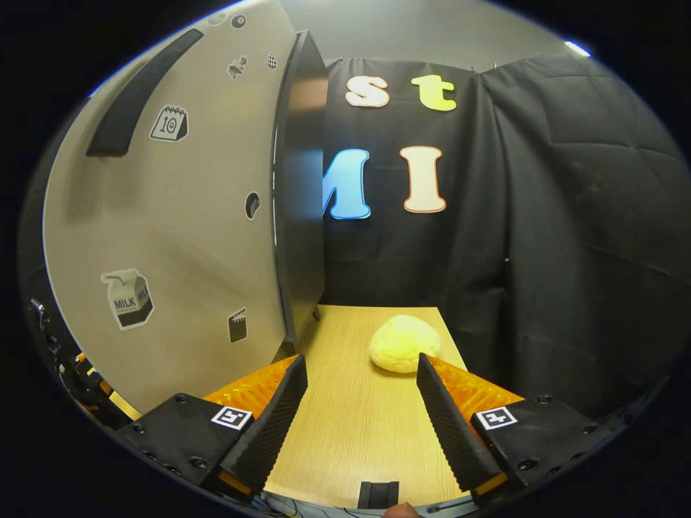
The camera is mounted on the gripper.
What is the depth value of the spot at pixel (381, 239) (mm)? ~731 mm
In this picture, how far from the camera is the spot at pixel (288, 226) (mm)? ~378 mm
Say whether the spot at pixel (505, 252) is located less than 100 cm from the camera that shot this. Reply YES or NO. YES
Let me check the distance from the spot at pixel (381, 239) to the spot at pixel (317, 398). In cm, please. ~55.6 cm
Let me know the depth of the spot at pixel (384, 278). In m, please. ~0.749 m
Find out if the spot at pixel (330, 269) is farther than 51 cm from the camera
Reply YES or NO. YES
